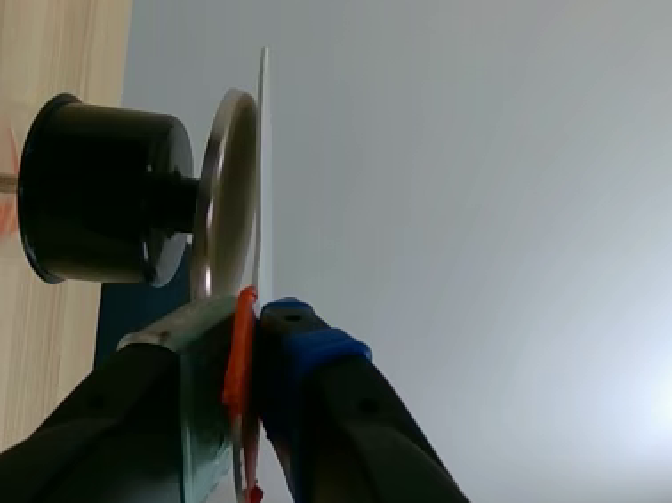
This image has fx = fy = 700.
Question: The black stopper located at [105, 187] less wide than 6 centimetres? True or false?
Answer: True.

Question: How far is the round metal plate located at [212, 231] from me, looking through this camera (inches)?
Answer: Roughly 5.4 inches from the viewpoint.

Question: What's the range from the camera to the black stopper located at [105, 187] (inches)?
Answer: That's 5.2 inches.

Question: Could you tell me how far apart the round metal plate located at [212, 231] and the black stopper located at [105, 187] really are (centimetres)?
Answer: roughly 2.2 centimetres

